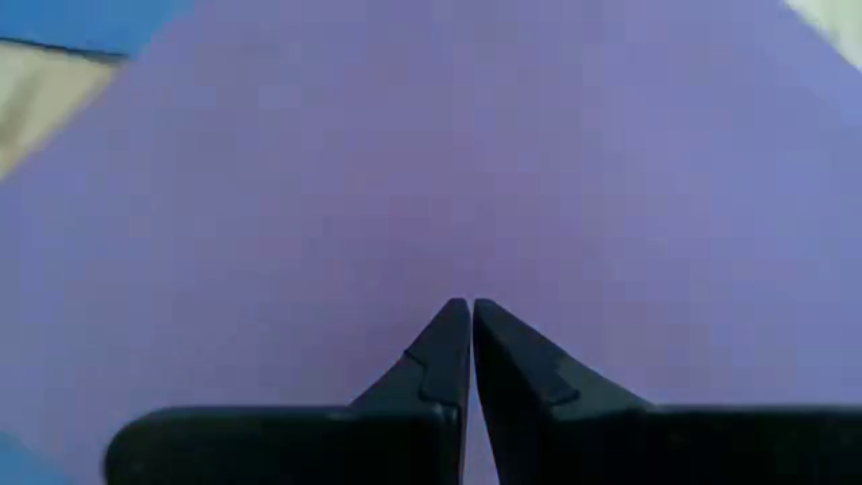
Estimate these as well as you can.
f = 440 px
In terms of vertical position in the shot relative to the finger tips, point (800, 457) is further down.
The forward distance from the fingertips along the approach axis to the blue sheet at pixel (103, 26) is 3.4 cm.
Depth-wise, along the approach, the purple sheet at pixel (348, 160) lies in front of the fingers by 2.4 cm.
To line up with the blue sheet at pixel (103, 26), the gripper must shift left.
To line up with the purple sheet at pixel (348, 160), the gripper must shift left.
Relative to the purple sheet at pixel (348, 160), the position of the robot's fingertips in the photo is lower.
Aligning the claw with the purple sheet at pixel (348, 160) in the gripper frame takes 3.4 cm to the left and 3.6 cm up.
